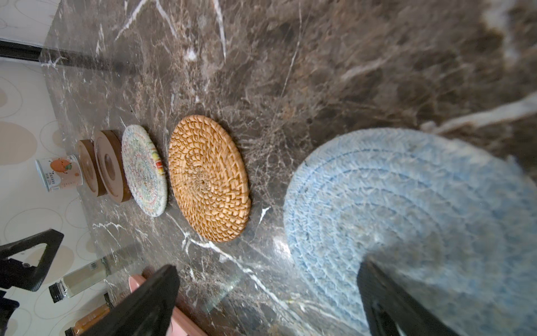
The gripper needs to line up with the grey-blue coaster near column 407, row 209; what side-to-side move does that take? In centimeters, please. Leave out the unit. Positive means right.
5.9
